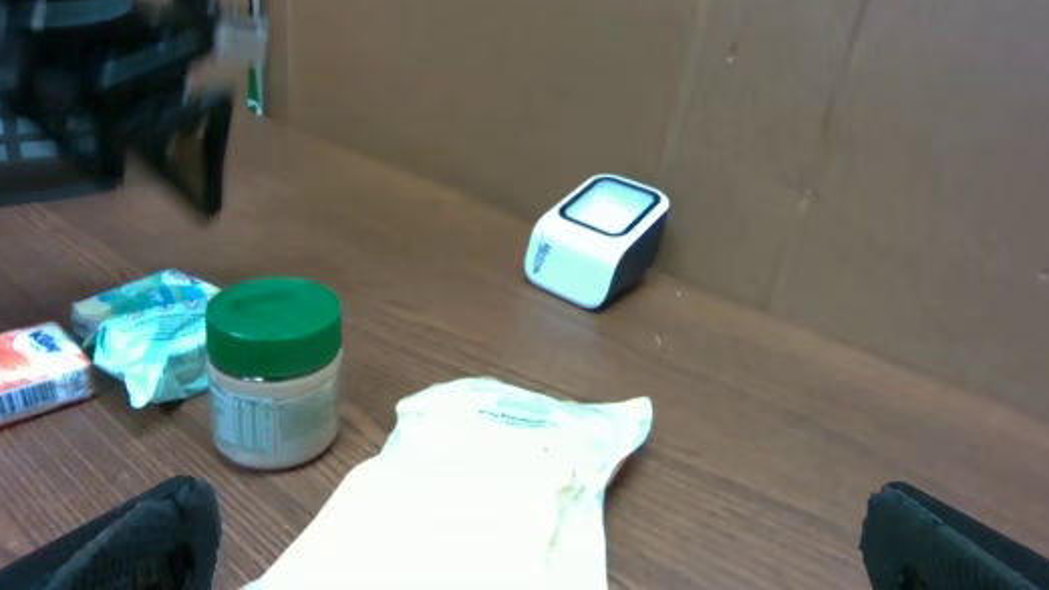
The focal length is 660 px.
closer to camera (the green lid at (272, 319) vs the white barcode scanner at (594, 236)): The green lid.
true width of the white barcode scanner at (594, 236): 109 millimetres.
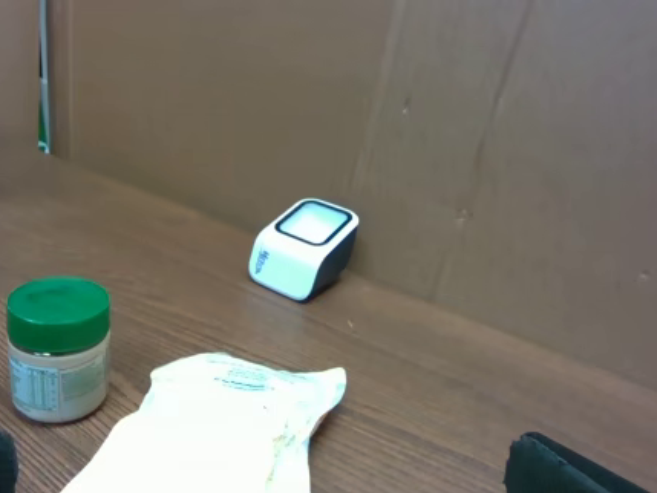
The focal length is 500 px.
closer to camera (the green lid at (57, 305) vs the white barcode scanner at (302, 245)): The green lid.
